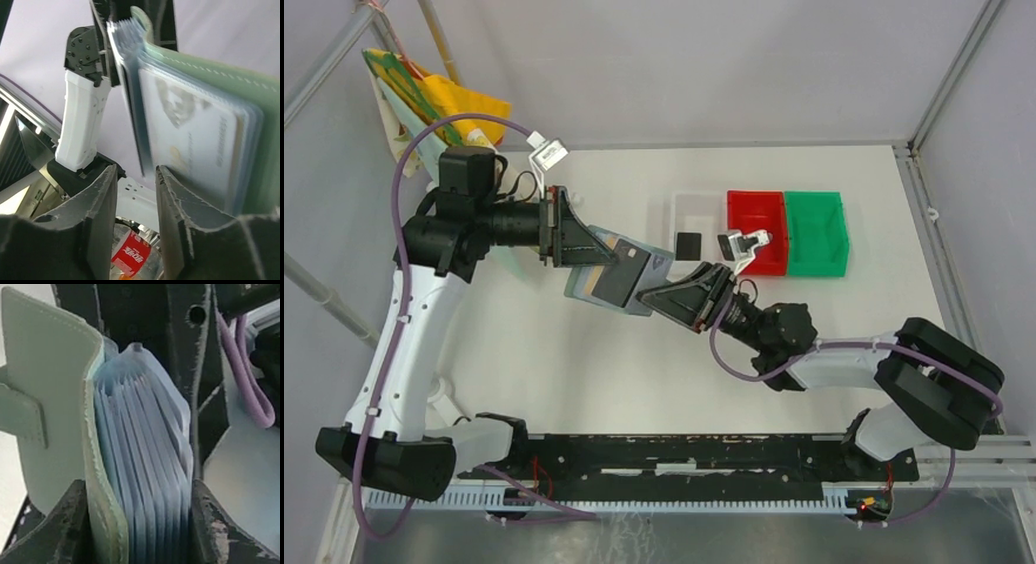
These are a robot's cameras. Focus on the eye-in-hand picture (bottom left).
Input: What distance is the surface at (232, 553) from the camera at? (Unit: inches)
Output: From where the picture was taken, the surface at (232, 553) is about 3.6 in away.
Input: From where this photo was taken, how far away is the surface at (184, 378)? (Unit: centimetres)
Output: The surface at (184, 378) lies at roughly 23.3 cm from the camera.
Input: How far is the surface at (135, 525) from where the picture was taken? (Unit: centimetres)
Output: The surface at (135, 525) appears at a camera distance of 11.6 cm.
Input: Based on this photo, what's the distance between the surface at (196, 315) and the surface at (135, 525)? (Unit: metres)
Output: The straight-line distance between the surface at (196, 315) and the surface at (135, 525) is 0.150 m.
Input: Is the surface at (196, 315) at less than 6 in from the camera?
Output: no
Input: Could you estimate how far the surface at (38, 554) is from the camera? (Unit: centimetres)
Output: The distance from the camera to the surface at (38, 554) is 9.3 cm.
